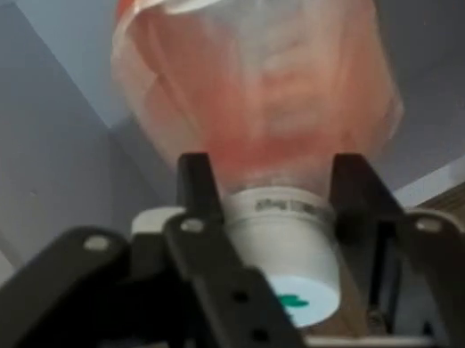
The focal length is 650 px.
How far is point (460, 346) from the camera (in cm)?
8.7
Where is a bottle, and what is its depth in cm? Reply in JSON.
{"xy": [249, 59], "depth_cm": 16.9}
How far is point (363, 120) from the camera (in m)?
0.17
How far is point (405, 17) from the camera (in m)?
0.61
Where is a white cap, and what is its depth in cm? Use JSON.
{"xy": [278, 217], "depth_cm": 15.3}
